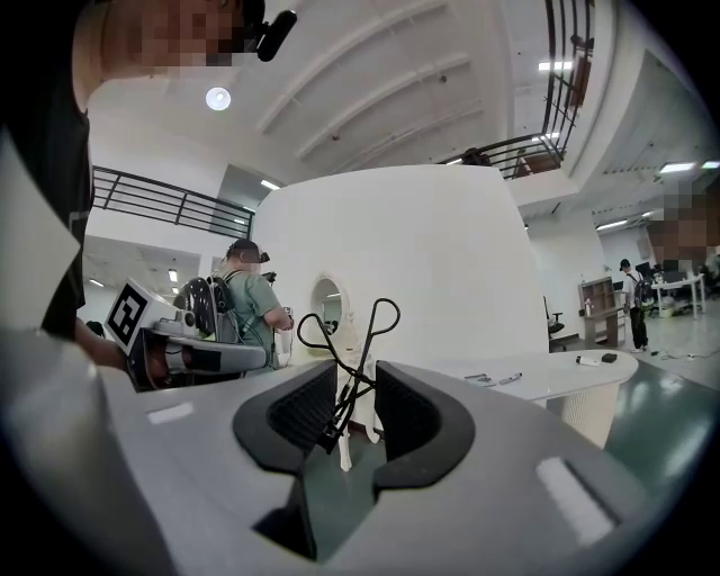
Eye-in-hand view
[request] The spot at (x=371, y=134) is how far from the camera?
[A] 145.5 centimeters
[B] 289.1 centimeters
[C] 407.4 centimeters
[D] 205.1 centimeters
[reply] [C] 407.4 centimeters
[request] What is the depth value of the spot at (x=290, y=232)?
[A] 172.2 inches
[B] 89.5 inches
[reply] [B] 89.5 inches
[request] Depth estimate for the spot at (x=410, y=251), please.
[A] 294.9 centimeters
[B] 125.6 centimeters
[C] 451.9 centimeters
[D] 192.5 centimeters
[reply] [B] 125.6 centimeters
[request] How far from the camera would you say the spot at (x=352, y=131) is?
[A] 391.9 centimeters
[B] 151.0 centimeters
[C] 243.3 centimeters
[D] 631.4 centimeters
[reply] [A] 391.9 centimeters
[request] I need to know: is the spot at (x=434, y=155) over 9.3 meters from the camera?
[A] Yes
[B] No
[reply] [B] No
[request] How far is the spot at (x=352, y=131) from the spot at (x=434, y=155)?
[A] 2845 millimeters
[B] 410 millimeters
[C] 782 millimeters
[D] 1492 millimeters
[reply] [A] 2845 millimeters
